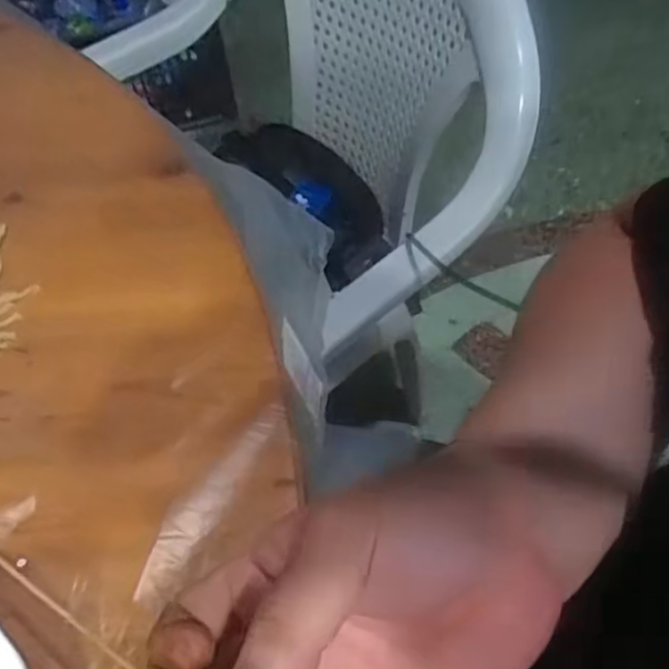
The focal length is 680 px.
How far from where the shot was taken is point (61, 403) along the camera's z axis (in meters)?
0.415

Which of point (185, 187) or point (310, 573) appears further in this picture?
point (185, 187)

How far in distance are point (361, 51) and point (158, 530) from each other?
0.666 metres

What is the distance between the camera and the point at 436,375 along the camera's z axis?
130.2 cm

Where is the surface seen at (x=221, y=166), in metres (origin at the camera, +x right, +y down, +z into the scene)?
(-0.092, -0.136, 0.566)

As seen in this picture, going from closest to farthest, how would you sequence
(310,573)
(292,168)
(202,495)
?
(310,573)
(202,495)
(292,168)

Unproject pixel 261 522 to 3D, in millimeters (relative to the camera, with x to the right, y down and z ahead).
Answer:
(-40, 103, 368)

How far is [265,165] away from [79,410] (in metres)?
0.630

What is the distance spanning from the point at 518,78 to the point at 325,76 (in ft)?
1.065

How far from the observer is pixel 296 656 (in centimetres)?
19.1

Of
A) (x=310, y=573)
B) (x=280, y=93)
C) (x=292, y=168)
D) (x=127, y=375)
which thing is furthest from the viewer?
(x=280, y=93)

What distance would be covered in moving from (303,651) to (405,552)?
0.140 feet

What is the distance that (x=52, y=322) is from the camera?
1.467 ft

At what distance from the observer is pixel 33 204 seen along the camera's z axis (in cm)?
51.4

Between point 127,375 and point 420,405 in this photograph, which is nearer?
point 127,375

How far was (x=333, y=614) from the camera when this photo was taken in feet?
0.652

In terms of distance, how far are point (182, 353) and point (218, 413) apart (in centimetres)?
5.2

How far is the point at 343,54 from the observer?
85.9cm

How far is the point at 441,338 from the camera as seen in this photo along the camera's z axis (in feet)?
4.393

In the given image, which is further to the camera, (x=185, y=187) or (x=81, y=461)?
(x=185, y=187)

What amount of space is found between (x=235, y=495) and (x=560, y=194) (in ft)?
4.480

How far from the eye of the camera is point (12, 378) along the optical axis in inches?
16.77

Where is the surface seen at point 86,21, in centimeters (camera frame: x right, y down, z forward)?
(-51.0, -64.0, 145.5)
